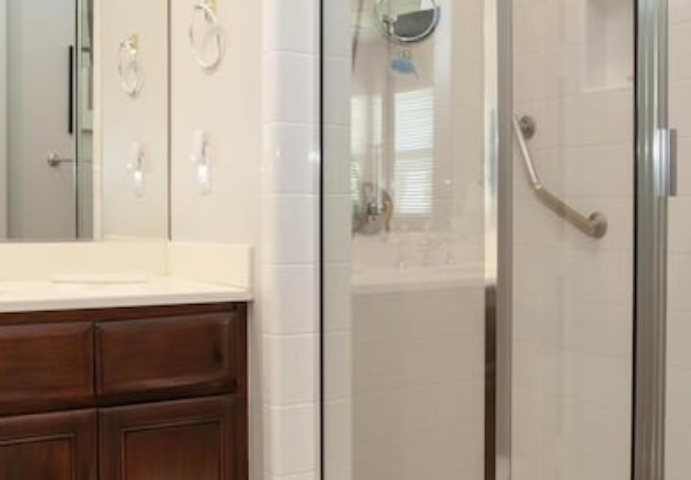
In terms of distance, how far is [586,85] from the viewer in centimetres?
219

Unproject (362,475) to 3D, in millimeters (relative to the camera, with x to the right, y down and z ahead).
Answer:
(38, 538, 2000)

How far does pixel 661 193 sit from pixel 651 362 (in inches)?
13.1

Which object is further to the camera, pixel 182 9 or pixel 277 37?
pixel 182 9

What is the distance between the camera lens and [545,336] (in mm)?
2092

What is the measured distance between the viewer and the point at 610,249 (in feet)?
6.60

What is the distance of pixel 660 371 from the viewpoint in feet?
5.67

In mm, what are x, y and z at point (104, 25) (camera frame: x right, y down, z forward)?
(-660, -587, 2474)

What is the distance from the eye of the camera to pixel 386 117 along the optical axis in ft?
6.74

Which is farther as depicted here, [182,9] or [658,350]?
[182,9]

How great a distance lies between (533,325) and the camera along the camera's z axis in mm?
1980

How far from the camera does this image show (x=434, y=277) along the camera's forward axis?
2.02 meters

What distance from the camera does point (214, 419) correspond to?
202 cm

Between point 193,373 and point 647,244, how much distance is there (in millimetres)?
1022

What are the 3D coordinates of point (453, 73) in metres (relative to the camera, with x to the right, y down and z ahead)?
(0.24, -0.37, 1.96)

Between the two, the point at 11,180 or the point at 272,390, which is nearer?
the point at 272,390

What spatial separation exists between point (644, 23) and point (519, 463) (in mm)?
905

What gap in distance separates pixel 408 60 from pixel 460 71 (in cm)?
24

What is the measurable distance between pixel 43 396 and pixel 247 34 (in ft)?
2.96

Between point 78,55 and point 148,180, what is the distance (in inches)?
15.3

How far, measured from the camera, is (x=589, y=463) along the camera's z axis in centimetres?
207
